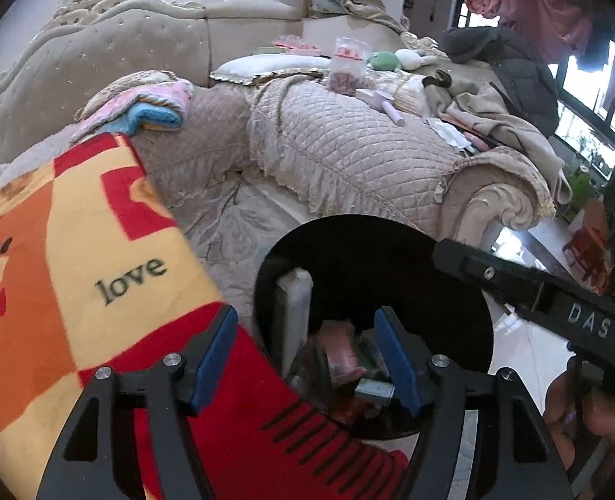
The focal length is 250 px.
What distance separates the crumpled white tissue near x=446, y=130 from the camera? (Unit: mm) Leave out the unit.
684

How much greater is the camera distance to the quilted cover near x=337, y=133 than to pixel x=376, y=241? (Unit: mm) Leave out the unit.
443

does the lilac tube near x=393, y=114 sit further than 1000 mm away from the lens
No

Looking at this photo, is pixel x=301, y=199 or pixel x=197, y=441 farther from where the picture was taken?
pixel x=301, y=199

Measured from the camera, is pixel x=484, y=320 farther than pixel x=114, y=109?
No

